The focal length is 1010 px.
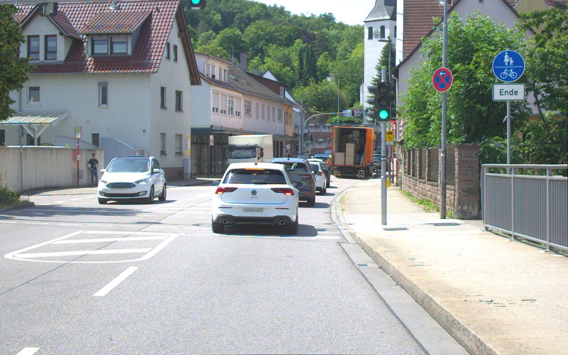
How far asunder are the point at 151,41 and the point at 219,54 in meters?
14.1

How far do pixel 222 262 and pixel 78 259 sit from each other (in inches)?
82.3

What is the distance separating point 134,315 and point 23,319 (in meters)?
1.06

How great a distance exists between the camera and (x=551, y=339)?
26.0 ft

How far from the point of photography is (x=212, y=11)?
23690mm

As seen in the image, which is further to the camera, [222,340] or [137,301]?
[137,301]

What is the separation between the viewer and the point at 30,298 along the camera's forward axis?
10.8 meters

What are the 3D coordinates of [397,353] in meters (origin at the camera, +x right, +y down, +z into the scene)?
(0.93, 1.43, 8.14)

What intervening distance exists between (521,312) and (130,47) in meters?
55.7

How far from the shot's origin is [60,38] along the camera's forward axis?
222ft

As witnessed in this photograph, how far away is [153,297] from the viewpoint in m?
11.3

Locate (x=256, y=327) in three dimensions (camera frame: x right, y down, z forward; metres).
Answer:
(-0.23, 1.40, 9.26)

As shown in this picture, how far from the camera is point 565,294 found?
34.9ft

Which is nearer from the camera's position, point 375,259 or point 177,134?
point 375,259

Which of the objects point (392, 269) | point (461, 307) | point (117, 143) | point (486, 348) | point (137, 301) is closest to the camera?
point (486, 348)

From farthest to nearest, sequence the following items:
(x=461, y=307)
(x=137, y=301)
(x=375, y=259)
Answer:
(x=375, y=259) > (x=137, y=301) > (x=461, y=307)

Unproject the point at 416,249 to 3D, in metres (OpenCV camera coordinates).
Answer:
(2.17, 1.21, 16.39)

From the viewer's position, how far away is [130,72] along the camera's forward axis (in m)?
62.3

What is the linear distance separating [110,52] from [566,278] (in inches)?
2119

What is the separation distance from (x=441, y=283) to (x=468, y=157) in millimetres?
12466

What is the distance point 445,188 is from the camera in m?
28.4

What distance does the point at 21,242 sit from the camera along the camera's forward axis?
1764cm

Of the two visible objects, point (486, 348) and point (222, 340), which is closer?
point (486, 348)
